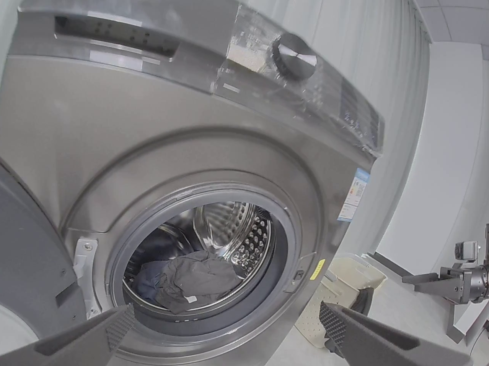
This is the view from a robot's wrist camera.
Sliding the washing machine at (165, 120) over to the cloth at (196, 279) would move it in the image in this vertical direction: down.
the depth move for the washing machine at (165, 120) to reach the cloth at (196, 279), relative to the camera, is farther
